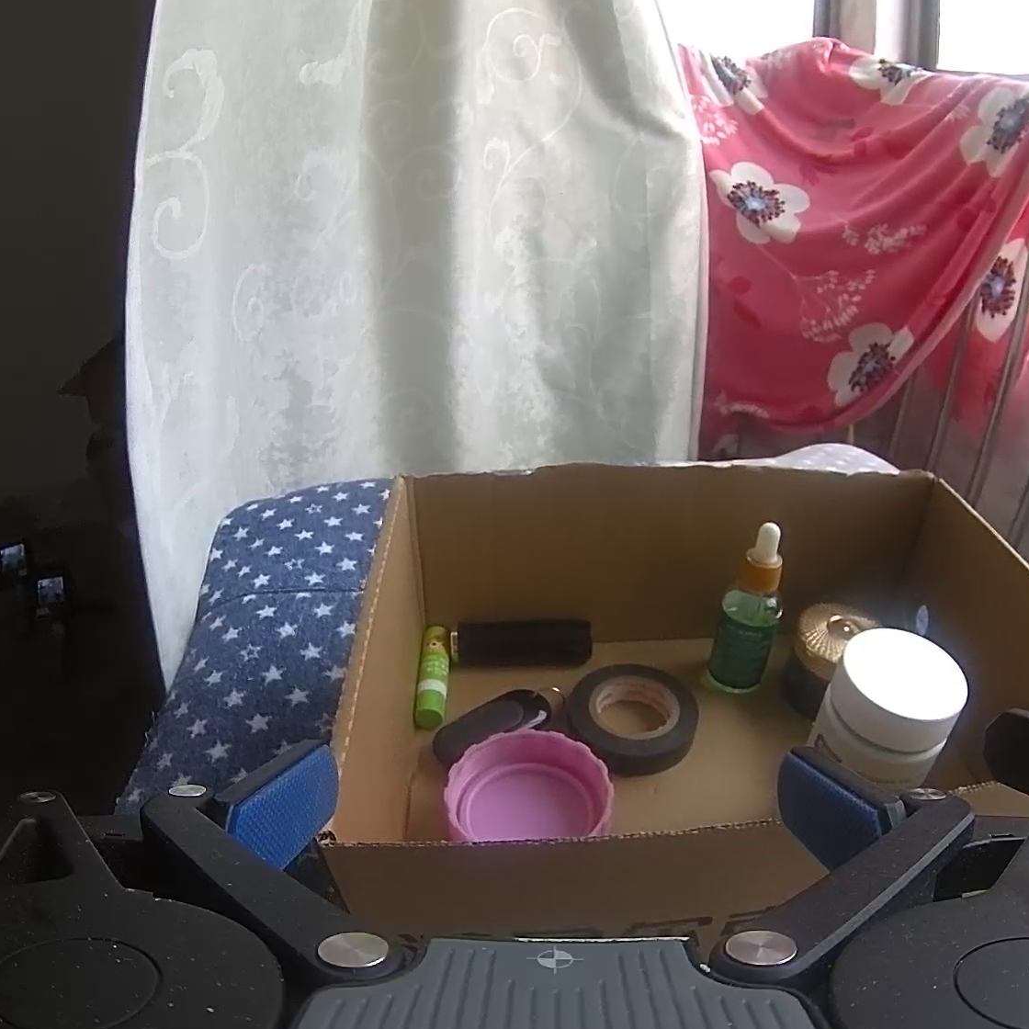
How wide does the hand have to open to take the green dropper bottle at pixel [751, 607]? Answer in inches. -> 1.3
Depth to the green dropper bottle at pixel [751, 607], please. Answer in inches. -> 13.5
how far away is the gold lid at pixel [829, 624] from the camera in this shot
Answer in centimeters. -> 35.0
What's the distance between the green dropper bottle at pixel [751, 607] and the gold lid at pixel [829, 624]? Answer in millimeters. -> 47
